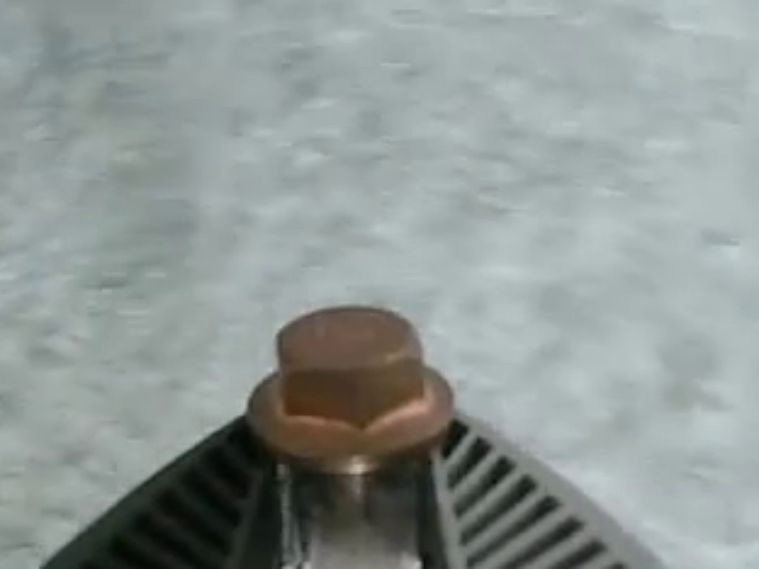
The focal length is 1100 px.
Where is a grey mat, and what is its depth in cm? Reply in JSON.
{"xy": [704, 40], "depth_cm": 22.1}
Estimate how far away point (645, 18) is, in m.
0.219
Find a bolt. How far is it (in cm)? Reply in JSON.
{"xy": [353, 380], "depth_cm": 11.4}
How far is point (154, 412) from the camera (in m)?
0.212
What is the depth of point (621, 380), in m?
0.223
